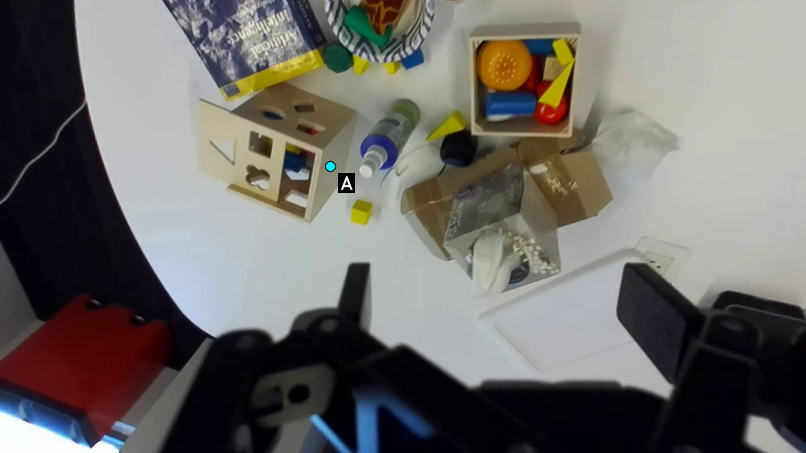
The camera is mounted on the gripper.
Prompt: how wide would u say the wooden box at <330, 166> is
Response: 0.236 m

